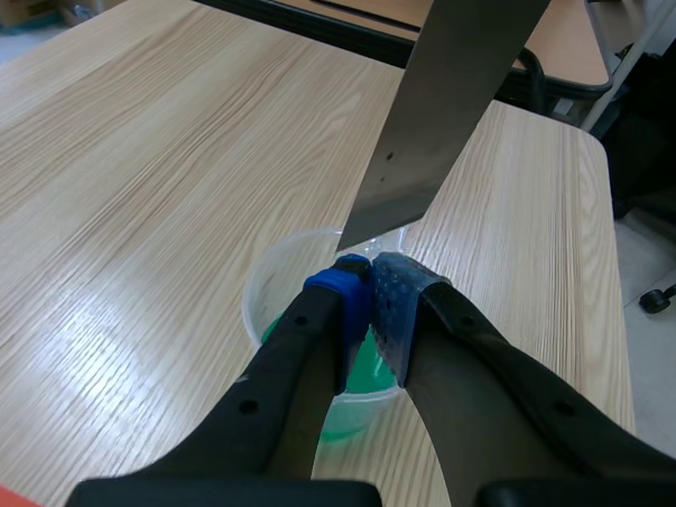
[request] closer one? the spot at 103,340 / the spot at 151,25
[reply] the spot at 103,340
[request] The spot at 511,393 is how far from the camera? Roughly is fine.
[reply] approximately 3 inches
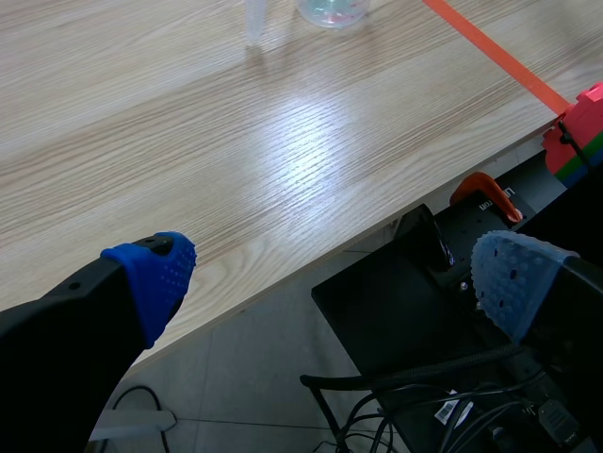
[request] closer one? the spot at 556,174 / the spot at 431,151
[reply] the spot at 431,151
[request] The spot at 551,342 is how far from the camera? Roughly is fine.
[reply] approximately 3 inches
